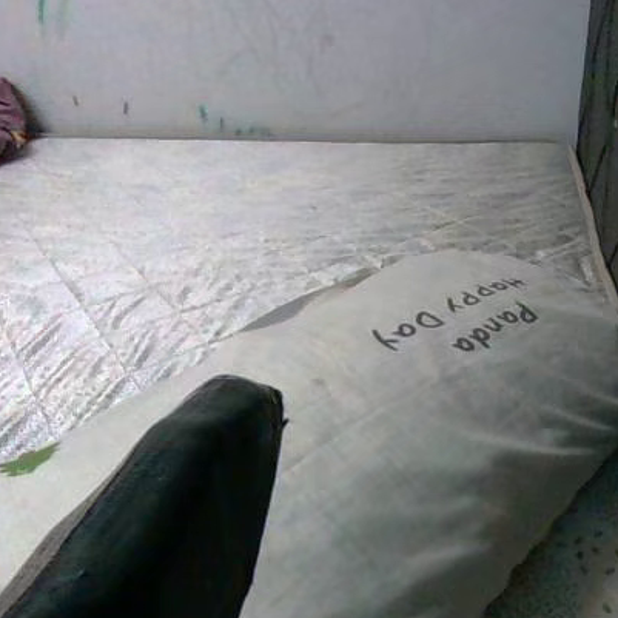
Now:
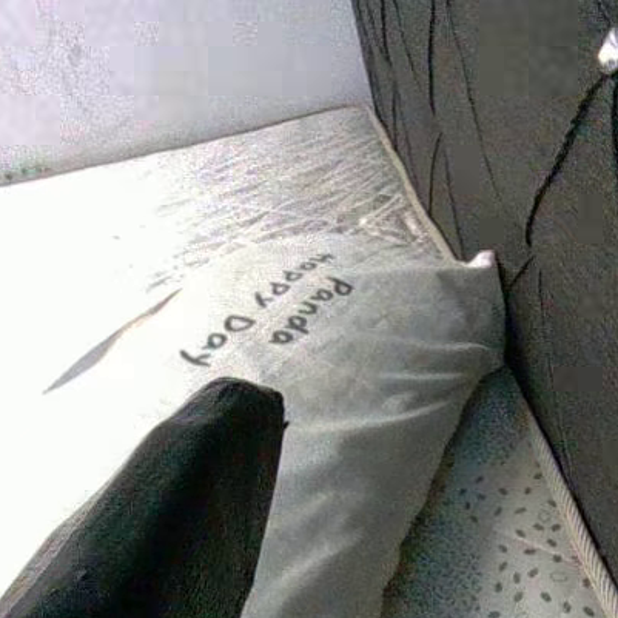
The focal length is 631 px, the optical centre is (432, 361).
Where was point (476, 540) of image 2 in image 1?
[582, 590]
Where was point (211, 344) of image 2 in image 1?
[401, 332]
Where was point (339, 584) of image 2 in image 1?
[460, 585]
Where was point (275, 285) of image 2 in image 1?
[466, 295]
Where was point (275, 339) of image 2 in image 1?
[458, 345]
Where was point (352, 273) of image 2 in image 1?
[538, 304]
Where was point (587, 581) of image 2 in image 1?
out of view
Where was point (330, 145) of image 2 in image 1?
[525, 175]
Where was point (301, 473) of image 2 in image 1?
[454, 473]
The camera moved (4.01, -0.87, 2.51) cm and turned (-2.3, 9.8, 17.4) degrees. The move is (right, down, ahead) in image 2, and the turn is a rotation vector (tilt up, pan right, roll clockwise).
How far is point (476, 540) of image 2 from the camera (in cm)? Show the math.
Match in image 1: (582, 590)
Lens distortion: small
Corrected for the turn = (582, 590) rotated by (2.3, -9.8, -17.4) degrees = (526, 518)
Disparity in x = 526 - 476 = 50 px
Pixels from centre = 526 - 432 = 94 px
Depth = (focal length * move right - pixels from centre * move ahead) / disparity = (631 * 4.01 - 94 * 2.51) / 50 = (2530.31 - 235.94) / 50 = 2294.37 / 50 = 45.9 cm
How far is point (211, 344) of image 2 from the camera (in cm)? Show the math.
Match in image 1: (401, 332)
Lens distortion: small
Corrected for the turn = (401, 332) rotated by (2.3, -9.8, -17.4) degrees = (281, 333)
Disparity in x = 281 - 211 = 70 px
Pixels from centre = 281 - 432 = -151 px
Depth = (focal length * move right - pixels from centre * move ahead) / disparity = (631 * 4.01 - (-151) * 2.51) / 70 = (2530.31 - (-379.01)) / 70 = 2909.32 / 70 = 41.6 cm
